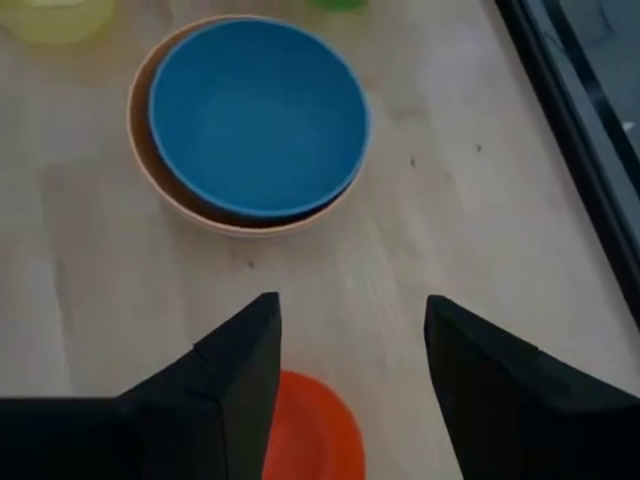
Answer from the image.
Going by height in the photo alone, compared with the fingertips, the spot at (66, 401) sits lower.
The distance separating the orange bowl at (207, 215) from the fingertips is 8 in.
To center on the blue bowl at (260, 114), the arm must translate left.
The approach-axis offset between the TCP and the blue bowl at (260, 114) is 10 in.
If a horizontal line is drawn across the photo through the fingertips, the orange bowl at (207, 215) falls above it.
